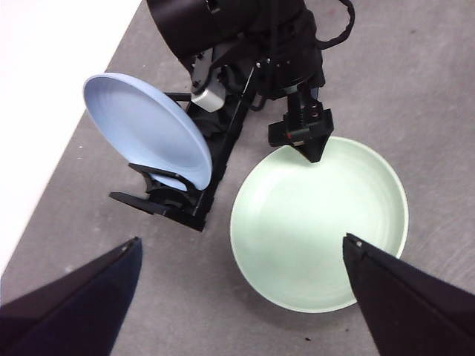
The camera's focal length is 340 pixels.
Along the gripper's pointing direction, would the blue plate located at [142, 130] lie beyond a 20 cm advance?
Yes.
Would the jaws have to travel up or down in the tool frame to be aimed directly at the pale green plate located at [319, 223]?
Down.
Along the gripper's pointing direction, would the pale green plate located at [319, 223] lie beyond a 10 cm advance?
Yes.
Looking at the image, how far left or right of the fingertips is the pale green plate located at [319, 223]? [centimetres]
8.7 cm to the right.
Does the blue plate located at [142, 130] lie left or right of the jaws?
Left.
